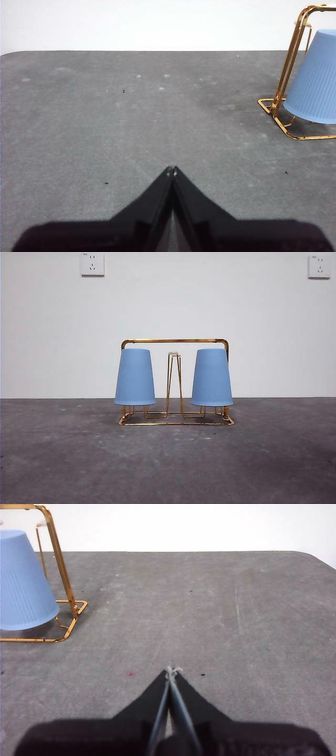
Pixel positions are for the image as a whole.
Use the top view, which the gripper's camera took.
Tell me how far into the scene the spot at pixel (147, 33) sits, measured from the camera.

About 0.687 meters from the camera.

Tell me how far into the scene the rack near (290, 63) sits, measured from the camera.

About 0.359 meters from the camera.

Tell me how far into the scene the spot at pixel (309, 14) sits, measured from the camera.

About 0.312 meters from the camera.

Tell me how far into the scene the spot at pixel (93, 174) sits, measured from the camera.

About 0.286 meters from the camera.

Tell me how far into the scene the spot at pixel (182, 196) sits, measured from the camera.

About 0.095 meters from the camera.

